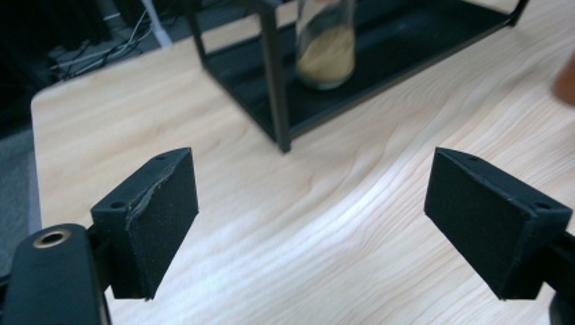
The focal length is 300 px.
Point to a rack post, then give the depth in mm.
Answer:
(274, 87), 249 mm

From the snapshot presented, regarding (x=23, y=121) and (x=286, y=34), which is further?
(x=23, y=121)

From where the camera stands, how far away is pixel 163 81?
38.5 centimetres

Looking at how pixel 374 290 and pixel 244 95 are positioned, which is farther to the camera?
pixel 244 95

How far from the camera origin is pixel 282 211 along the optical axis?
0.798 ft

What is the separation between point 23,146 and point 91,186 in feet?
5.364

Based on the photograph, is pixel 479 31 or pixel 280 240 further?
pixel 479 31

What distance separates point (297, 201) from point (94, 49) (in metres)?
2.462

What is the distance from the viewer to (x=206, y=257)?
0.221 m

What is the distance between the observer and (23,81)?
5.080 ft

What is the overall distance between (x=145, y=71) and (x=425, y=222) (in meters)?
0.394

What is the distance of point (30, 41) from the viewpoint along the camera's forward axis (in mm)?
1739

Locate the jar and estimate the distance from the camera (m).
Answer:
(327, 44), 0.324 m

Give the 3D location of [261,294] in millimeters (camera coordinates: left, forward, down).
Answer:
(18, 201, 90)

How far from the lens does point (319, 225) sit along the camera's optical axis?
23.3 centimetres

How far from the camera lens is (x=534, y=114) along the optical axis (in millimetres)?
302

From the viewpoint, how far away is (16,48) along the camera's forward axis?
61.72 inches

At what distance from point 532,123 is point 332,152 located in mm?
205

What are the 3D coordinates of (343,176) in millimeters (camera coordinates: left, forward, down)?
(-50, 263, 12)
